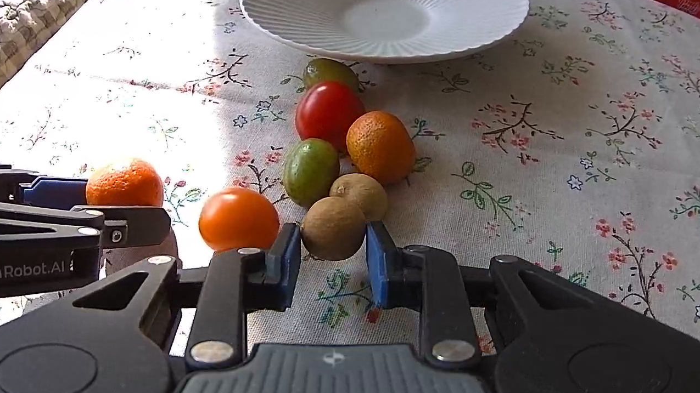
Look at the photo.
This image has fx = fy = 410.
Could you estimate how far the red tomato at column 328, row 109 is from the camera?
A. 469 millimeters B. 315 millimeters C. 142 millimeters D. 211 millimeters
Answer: D
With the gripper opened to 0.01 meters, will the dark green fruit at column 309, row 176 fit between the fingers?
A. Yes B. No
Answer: B
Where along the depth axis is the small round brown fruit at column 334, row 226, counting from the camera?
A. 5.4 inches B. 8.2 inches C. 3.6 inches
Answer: A
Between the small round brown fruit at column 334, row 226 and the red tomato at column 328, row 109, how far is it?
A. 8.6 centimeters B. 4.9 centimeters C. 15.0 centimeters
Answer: A
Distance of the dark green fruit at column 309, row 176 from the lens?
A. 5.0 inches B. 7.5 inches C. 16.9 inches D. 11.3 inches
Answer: B
